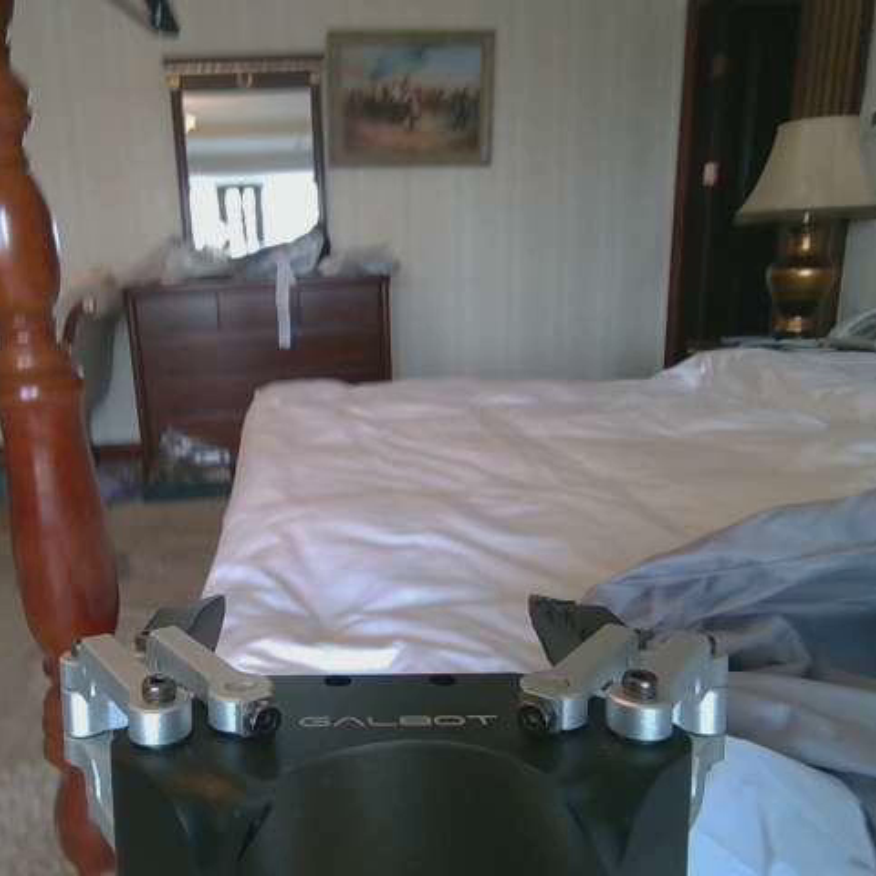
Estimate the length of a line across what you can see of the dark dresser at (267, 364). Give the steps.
True size ≈ 115.3 cm
Edges: (135, 379), (390, 352)
Size in pixels = √((390 - 135)² + (379 - 352)²) = 256 px
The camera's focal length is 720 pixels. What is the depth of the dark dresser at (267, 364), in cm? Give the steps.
Depth = focal length · true size / size in pixels = 720 · 115.3 / 256 = 324.3 cm
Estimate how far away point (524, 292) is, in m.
3.785
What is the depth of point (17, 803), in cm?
130.9
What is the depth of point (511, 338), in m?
3.837
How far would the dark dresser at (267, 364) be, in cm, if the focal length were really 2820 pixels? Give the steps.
Depth = focal length · true size / size in pixels = 2820 · 115.3 / 256 = 1270.1 cm
